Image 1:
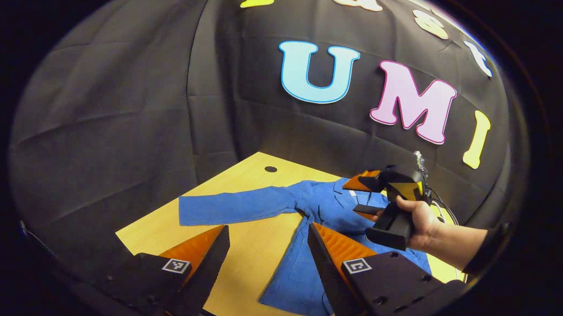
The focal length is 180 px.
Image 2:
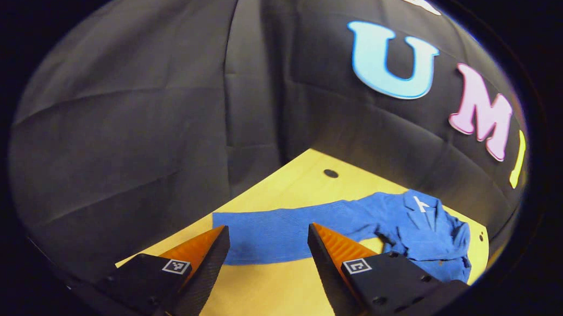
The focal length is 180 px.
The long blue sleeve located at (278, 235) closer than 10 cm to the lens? Nope
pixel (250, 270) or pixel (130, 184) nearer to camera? Pixel (250, 270)
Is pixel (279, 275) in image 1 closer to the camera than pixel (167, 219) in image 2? Yep
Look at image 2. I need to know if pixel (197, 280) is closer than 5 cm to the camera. Nope
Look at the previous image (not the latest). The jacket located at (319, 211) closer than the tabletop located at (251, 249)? Nope
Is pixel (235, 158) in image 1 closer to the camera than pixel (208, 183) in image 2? Nope
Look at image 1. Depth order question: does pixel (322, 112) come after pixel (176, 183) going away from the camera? Nope
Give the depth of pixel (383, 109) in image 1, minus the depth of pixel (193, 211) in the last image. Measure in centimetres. -9.4 cm
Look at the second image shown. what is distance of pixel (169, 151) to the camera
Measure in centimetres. 53.9 cm
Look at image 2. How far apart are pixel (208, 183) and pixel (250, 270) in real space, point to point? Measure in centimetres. 57.0 cm
